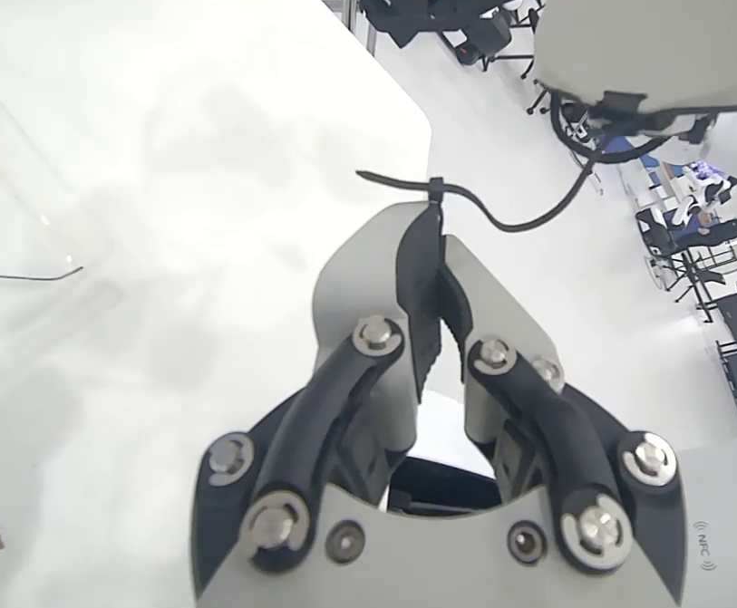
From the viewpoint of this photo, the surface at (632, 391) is 3.10m away.
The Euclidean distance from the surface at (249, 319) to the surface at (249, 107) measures 0.19m.
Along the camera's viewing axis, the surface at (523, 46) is 3.23m out.
